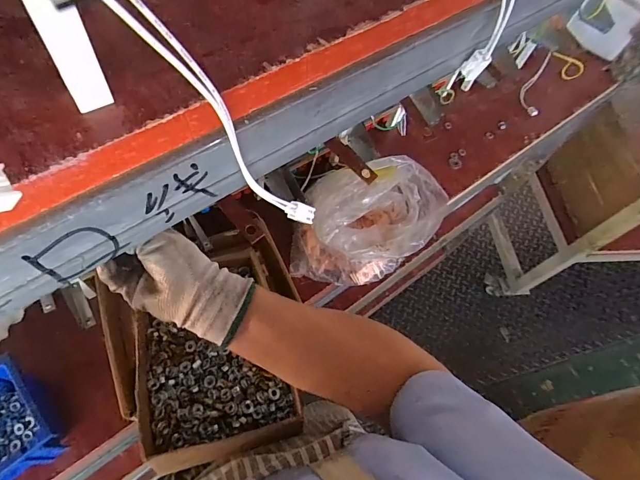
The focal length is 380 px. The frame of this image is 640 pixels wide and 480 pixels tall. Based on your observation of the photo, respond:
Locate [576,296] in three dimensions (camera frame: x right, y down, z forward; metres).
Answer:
(1.052, 0.236, 1.688)

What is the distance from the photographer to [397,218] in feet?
1.880

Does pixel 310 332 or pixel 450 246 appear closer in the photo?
pixel 310 332

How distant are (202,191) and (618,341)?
2033 millimetres

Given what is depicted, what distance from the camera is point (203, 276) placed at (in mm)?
314

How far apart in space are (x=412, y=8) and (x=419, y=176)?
0.431 metres

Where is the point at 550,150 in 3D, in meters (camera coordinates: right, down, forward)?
(0.595, -0.234, 1.057)

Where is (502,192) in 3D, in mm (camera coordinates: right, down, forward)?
(545, -144, 1207)

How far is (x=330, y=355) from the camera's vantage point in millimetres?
326

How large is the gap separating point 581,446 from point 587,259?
62.1cm

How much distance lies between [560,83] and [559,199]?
0.593m

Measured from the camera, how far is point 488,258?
65.83 inches

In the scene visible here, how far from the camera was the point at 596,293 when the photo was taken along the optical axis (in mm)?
1724

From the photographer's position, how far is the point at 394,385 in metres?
0.328

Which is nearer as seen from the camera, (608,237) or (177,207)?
(177,207)

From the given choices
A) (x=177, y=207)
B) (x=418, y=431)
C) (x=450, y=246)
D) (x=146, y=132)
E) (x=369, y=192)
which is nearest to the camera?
(x=146, y=132)

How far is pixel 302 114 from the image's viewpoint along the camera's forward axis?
15.2cm

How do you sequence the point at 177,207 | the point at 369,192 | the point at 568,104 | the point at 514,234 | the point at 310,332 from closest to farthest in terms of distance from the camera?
the point at 177,207, the point at 310,332, the point at 369,192, the point at 568,104, the point at 514,234

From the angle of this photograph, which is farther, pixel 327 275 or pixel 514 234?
pixel 514 234

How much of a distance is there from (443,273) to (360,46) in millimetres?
1610

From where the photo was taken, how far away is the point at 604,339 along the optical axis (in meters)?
1.669

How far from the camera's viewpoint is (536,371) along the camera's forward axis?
1.544m

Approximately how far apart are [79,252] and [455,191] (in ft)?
2.039
